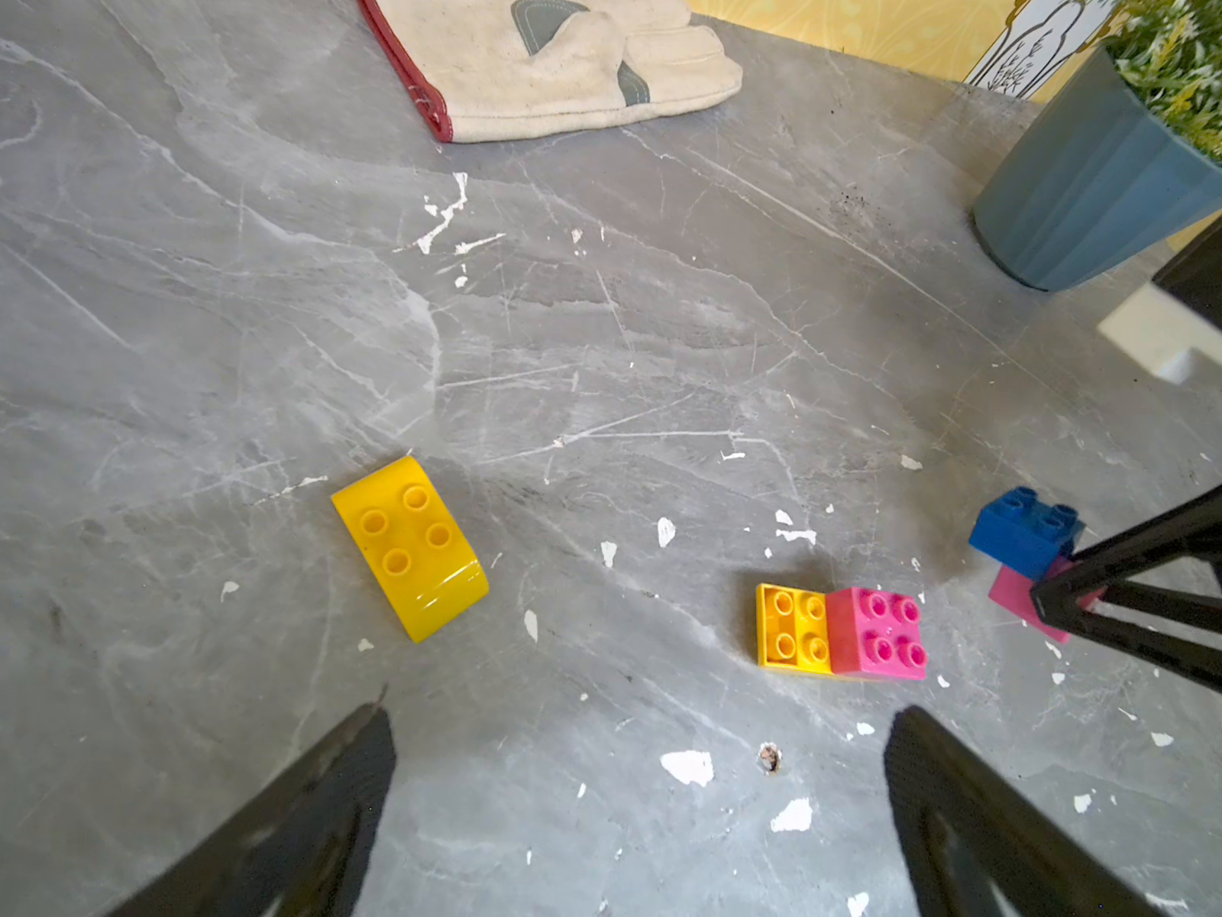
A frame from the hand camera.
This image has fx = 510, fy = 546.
What's the distance from my viewpoint to the loose yellow oblong brick?
Answer:
18.7 cm.
Okay, and how long is the loose yellow oblong brick?
Answer:
6.0 cm.
